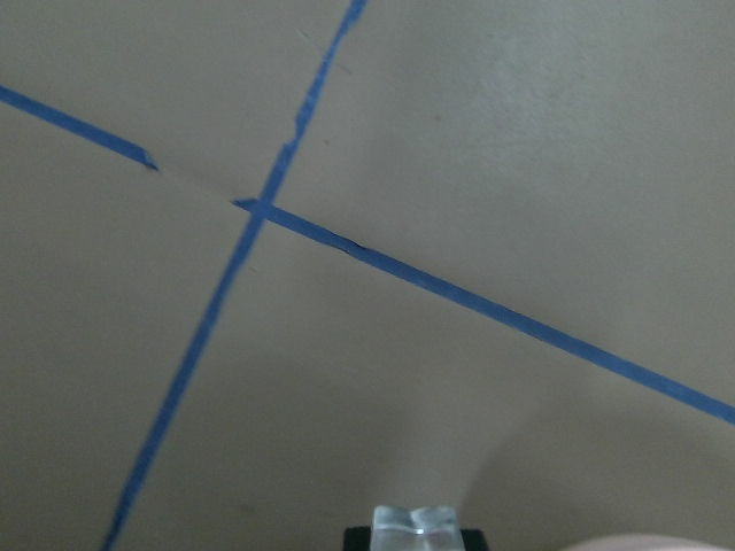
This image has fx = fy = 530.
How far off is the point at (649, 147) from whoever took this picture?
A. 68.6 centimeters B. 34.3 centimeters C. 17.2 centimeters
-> B
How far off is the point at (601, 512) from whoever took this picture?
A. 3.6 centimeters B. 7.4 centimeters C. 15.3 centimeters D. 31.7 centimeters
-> D
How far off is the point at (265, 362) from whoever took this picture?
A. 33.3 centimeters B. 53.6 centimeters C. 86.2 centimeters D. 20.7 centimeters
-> A
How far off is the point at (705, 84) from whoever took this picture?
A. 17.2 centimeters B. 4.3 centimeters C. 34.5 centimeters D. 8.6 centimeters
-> C
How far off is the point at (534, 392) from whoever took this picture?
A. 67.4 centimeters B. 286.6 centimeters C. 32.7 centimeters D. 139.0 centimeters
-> C
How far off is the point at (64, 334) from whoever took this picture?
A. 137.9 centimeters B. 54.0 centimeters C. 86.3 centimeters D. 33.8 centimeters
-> D
